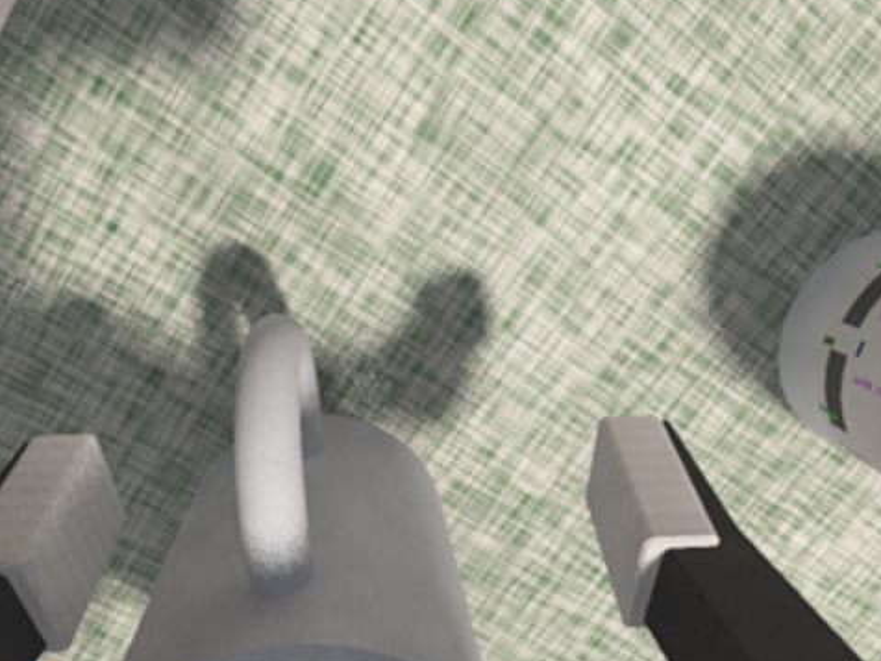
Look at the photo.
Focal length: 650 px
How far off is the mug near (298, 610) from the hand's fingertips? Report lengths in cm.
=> 2.2 cm
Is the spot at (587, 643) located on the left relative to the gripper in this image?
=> no
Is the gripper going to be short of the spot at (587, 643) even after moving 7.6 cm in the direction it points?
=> no
